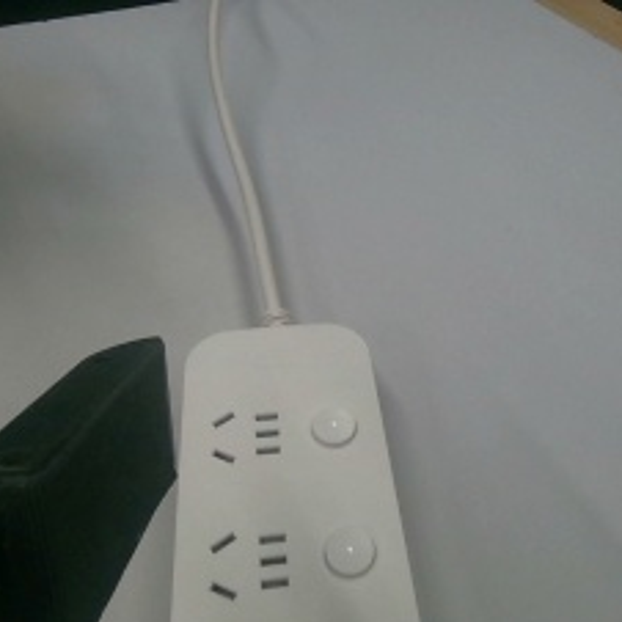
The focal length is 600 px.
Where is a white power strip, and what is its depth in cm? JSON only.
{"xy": [293, 576], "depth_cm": 17.0}
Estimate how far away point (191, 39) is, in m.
0.451
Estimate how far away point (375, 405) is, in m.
0.208
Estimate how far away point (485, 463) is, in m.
0.231
